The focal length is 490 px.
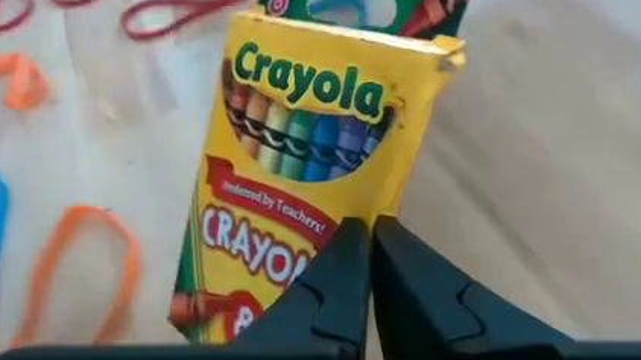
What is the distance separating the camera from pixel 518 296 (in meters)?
0.167

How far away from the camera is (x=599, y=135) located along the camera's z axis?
20.6 centimetres

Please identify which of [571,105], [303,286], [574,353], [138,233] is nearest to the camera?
[574,353]

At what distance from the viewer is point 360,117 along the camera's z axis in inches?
4.23

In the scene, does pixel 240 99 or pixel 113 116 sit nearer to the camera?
pixel 240 99

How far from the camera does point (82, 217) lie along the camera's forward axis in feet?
0.660

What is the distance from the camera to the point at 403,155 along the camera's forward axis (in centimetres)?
10.4

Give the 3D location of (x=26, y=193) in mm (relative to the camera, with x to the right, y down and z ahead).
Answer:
(-125, 6, 212)

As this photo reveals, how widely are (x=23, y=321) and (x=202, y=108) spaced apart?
113 mm

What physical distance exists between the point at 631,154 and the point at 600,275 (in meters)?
0.062

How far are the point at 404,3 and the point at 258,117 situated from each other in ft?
0.146

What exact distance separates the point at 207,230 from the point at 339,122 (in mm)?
50

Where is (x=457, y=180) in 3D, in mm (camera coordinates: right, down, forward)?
(55, 0, 198)

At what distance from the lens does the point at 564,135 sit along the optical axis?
20.7 cm

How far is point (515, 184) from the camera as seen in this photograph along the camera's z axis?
0.194 m

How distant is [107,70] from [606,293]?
248mm

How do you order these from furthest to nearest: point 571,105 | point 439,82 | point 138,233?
point 571,105, point 138,233, point 439,82

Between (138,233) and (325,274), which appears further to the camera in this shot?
(138,233)

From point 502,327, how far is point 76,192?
19.4 centimetres

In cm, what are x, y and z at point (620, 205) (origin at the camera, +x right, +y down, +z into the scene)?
(11.4, 1.0, 18.5)

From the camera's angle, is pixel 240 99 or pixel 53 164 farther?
pixel 53 164

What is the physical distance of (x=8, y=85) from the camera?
259mm

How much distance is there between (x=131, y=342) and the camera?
0.552 feet
